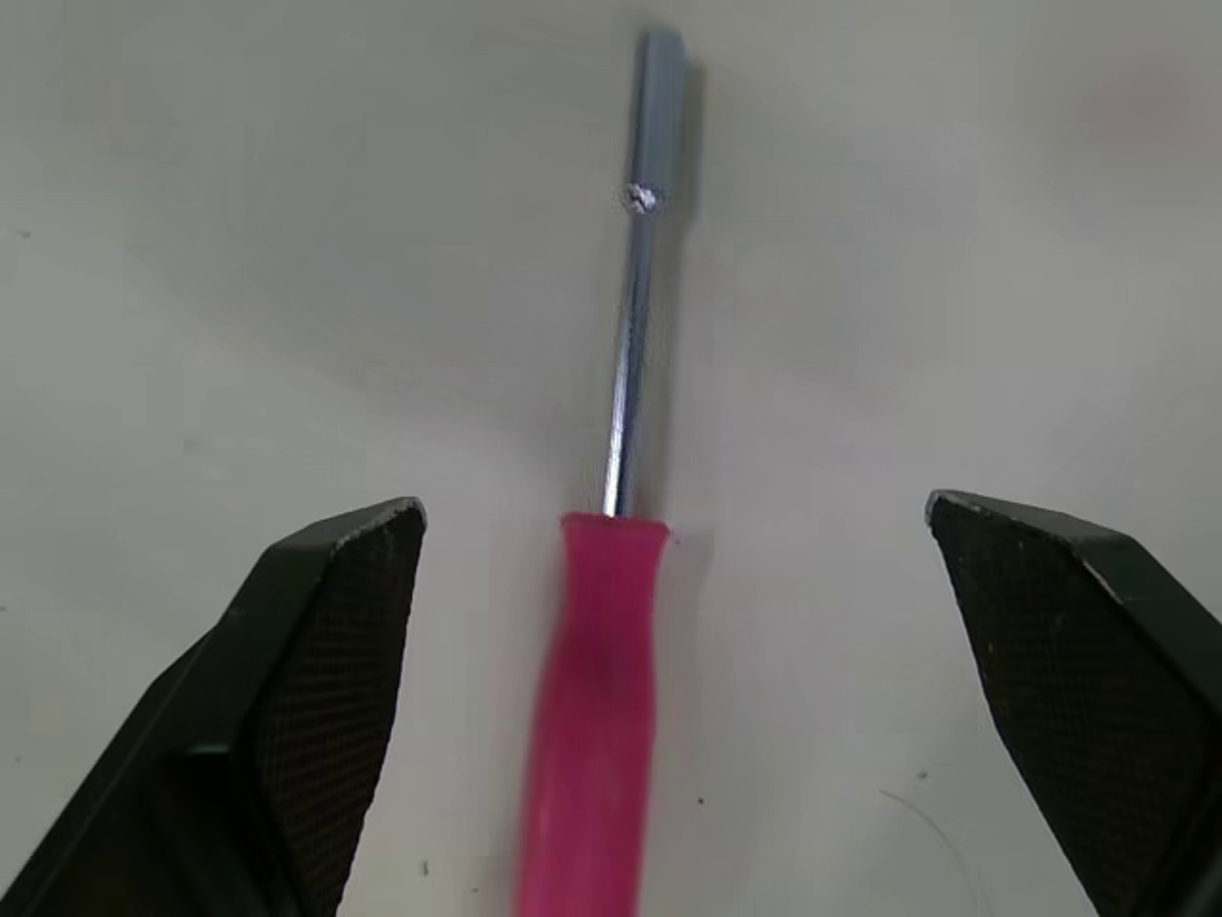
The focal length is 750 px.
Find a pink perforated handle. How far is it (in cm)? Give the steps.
Position in the image: (592, 744)
Edges: (535, 713), (653, 725)
Apparent size = √((653 - 535)² + (725 - 713)²) = 119 px
True size ≈ 1.8 cm
Distance from the camera = focal length × true size / apparent size = 750 × 1.8 / 119 = 11.3 cm
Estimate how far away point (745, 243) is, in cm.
12.7
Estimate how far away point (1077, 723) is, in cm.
7.1
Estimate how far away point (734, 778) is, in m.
0.116
